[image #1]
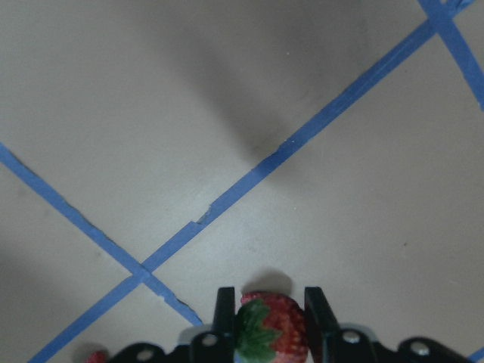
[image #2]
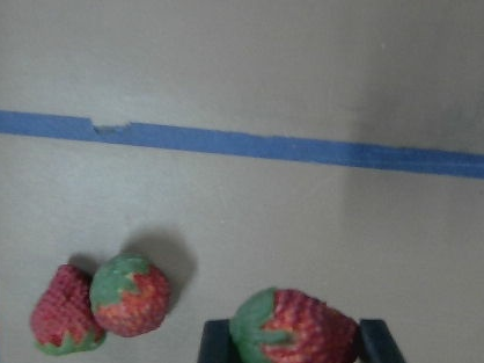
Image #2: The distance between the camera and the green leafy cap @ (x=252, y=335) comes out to 136 millimeters.
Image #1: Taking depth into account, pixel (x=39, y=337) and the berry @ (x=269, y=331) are 211 millimeters apart.
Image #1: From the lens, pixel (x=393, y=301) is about 258 millimeters away.
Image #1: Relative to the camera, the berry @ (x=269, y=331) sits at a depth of 132 millimeters.
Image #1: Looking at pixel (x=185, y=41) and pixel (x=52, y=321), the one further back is pixel (x=52, y=321).
